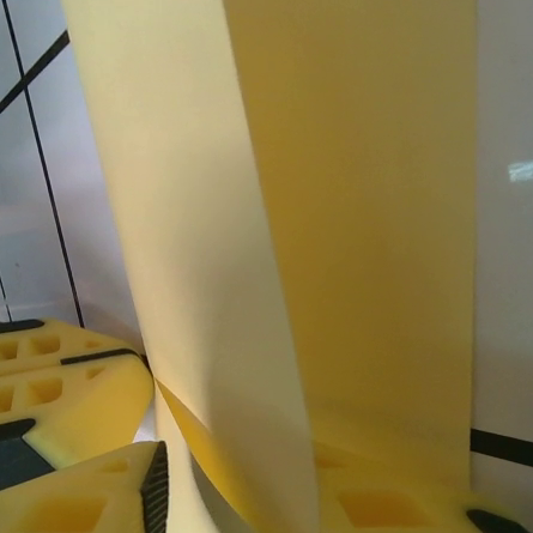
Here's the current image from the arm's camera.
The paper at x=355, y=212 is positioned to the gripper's right.
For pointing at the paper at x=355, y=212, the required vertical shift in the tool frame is up.
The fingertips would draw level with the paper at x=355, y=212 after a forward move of 0.8 cm.
